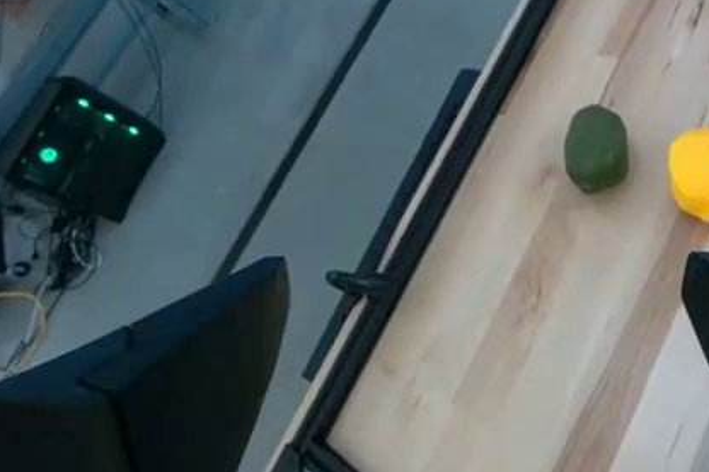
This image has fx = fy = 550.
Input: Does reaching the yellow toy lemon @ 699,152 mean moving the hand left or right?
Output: Right.
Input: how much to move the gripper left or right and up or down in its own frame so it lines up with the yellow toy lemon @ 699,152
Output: Right by 18.0 cm / down by 5.8 cm.
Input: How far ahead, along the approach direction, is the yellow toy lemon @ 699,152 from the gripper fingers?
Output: 28.5 cm.
